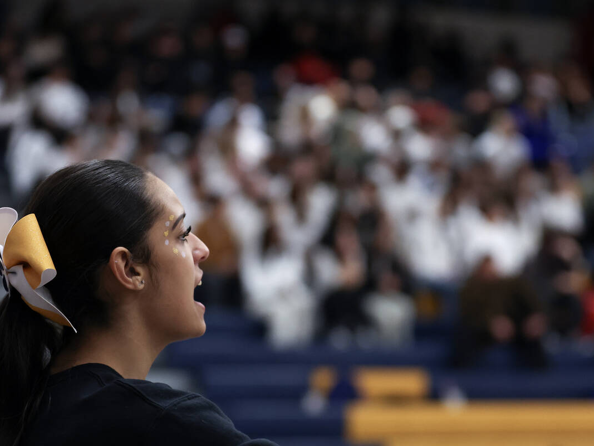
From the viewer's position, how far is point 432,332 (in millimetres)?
14437

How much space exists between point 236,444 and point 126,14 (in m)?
17.9

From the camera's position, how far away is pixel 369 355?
13187 mm

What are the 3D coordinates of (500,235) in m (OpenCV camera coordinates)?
(1.93, 0.12, 15.43)

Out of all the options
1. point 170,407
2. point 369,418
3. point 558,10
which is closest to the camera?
point 170,407

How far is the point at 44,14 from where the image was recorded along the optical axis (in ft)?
58.0

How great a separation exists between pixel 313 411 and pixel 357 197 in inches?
130

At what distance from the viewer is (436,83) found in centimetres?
2392

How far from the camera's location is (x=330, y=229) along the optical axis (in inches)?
553

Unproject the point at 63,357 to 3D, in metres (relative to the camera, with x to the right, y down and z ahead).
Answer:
(-0.38, 0.22, 2.62)

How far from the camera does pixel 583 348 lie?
1476 centimetres

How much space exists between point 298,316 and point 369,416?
157cm

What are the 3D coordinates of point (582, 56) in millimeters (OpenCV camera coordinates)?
(4951, -2886, 28247)

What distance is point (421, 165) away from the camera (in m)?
16.9

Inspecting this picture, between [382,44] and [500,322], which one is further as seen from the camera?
[382,44]

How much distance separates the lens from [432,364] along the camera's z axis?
13624 millimetres

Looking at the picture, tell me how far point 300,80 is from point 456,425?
8489 mm

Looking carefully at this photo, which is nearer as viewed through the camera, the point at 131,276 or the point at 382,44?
the point at 131,276

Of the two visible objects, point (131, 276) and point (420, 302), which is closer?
point (131, 276)

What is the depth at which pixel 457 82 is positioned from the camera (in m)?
24.9

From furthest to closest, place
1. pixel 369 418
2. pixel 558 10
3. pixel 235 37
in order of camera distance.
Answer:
pixel 558 10, pixel 235 37, pixel 369 418

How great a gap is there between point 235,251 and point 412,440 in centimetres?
254

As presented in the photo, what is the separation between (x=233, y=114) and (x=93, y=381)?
1355cm
